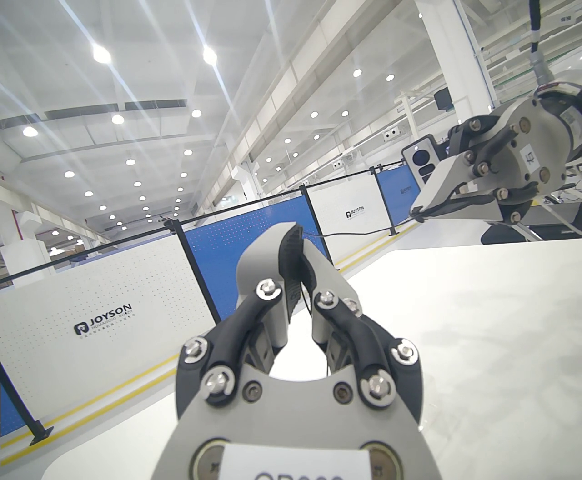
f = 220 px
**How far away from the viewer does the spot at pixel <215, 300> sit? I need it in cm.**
Estimated at 202.5 centimetres.

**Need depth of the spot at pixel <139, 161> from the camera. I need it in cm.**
The camera is 504.5 centimetres from the spot at pixel <139, 161>.

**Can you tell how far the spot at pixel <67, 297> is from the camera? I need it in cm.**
It's 151.7 centimetres away.

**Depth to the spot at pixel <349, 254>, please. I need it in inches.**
The spot at pixel <349, 254> sits about 121.0 inches away.

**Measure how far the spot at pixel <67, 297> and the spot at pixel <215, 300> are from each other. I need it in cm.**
108.7 centimetres

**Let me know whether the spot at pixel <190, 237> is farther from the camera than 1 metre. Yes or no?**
Yes.

